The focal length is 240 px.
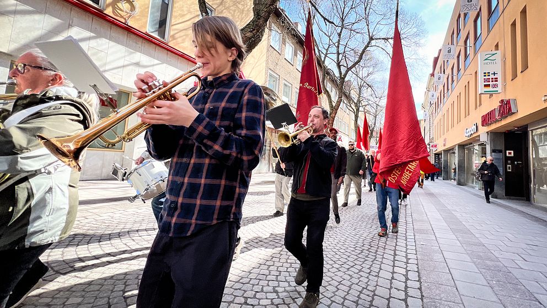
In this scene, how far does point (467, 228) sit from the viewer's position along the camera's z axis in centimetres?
602

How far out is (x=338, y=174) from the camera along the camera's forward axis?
604 cm

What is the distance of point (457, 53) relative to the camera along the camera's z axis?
2117 centimetres

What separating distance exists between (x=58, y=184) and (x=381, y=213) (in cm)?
521

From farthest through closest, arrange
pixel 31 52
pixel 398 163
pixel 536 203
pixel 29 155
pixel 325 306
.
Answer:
pixel 536 203, pixel 398 163, pixel 325 306, pixel 31 52, pixel 29 155

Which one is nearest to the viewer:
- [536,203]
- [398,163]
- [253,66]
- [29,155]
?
[29,155]

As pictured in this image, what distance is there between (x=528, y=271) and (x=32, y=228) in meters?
5.85

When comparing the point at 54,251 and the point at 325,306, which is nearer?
the point at 325,306

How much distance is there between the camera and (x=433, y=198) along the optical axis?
11.3m

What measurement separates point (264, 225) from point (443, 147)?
30.7 meters

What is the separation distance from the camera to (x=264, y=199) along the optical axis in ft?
27.2

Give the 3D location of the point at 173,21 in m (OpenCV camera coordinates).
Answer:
(-4.36, -5.75, 10.45)

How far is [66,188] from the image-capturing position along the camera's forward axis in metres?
1.80

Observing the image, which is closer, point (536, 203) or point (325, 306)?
point (325, 306)

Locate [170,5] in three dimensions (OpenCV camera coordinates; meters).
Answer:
(-4.42, -6.37, 10.33)

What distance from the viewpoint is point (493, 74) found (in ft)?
38.4

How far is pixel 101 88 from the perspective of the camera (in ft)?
4.57

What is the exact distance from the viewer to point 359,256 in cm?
378

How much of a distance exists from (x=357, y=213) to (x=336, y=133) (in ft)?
8.92

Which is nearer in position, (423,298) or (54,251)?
(423,298)

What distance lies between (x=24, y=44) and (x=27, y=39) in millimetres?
176

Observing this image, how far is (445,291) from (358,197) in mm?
5941

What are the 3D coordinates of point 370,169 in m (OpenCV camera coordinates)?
(5.13, 0.80, 12.66)
